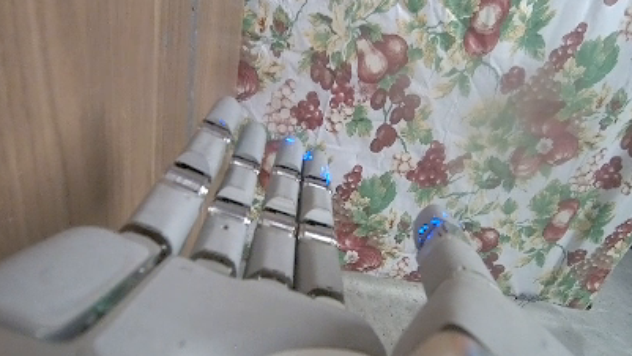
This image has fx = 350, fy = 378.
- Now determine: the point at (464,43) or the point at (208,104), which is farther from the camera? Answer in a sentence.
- It would be the point at (464,43).
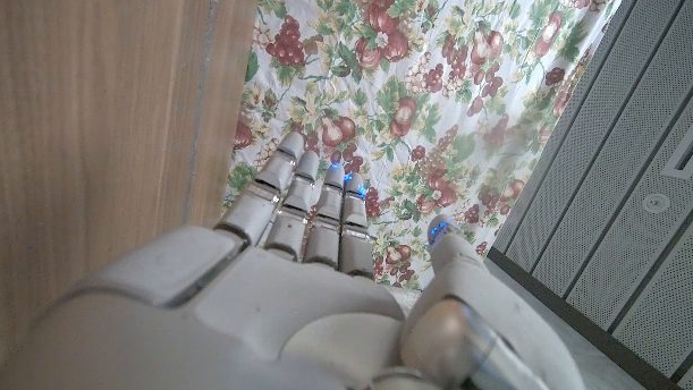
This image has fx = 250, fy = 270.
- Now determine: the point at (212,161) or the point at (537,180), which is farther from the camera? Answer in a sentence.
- It would be the point at (537,180).
